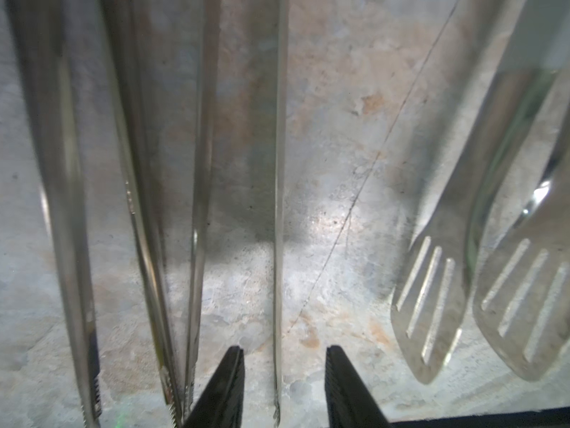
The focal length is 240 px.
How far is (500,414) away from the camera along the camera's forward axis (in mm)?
194

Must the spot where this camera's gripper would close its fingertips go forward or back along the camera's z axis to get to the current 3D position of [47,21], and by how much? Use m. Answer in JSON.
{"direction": "back", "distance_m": 0.018}

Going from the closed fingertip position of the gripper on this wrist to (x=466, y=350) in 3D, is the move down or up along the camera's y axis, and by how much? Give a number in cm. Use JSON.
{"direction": "down", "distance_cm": 3.2}

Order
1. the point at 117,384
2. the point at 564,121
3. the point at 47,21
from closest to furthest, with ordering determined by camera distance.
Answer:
the point at 47,21 → the point at 564,121 → the point at 117,384

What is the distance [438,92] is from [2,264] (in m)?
0.203

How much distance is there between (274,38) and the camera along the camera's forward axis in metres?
0.082

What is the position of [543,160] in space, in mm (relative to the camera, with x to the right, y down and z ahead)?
(114, -22, 106)

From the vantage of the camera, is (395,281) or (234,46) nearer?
(234,46)

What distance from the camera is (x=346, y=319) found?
0.139 m

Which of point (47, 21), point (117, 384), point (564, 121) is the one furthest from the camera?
point (117, 384)

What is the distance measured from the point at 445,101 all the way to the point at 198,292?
0.136 m

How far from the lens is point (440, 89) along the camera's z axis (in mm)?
92

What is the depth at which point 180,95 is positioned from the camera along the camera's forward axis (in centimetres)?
8.7

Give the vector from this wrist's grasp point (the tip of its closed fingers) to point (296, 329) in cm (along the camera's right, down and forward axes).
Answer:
(0.7, 1.1, 4.4)

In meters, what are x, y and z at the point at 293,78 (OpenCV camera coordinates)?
(0.003, -0.046, 0.087)

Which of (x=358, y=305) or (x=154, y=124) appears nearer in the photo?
(x=154, y=124)

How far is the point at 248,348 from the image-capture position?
14.3cm

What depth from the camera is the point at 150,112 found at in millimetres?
88

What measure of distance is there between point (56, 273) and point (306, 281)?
0.401 feet

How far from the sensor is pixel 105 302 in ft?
0.401

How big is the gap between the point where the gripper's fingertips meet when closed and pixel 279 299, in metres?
0.035

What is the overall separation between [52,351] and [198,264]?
106 mm

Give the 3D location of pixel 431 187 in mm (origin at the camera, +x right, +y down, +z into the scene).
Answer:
(66, -11, 108)

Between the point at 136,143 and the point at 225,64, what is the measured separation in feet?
0.144

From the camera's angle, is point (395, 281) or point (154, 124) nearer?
point (154, 124)

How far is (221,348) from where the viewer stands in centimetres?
14.1

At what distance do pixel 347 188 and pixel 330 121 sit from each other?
28 millimetres
